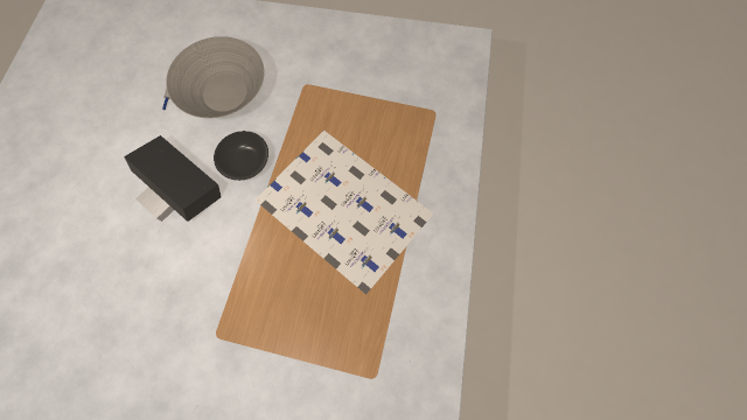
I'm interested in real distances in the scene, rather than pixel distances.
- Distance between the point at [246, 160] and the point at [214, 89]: 20 cm
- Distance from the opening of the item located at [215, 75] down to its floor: 6 cm
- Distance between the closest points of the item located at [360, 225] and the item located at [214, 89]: 14 cm
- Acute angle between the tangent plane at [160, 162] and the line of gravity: 73 deg
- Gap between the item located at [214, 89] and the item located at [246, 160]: 4 cm
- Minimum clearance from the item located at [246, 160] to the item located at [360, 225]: 3 cm
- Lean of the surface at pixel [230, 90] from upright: 90 deg
